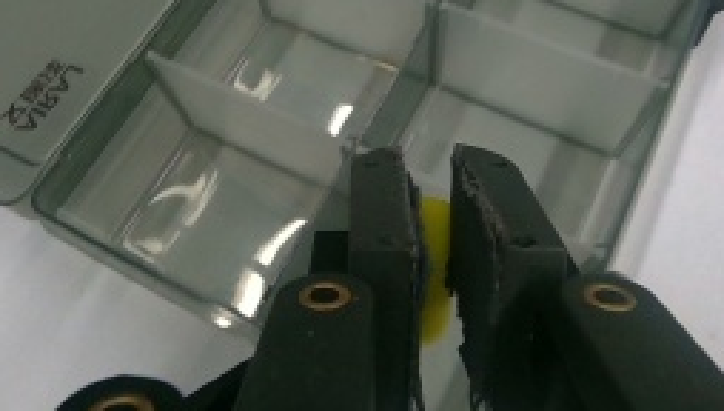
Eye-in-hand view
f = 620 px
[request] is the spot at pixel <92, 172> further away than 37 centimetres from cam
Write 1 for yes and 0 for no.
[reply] 0
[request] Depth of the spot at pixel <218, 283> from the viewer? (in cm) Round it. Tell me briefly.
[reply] The depth of the spot at pixel <218, 283> is 18 centimetres.
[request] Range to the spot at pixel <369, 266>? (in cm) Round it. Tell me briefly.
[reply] The spot at pixel <369, 266> sits 8 centimetres from the camera.
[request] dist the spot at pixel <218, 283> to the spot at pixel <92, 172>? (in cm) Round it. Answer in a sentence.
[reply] The estimated distance from the spot at pixel <92, 172> to the spot at pixel <218, 283> is 5 centimetres.
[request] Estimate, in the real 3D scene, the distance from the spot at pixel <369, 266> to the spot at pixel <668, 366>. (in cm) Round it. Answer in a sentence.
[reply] A straight line from the spot at pixel <369, 266> to the spot at pixel <668, 366> would be 4 centimetres long.
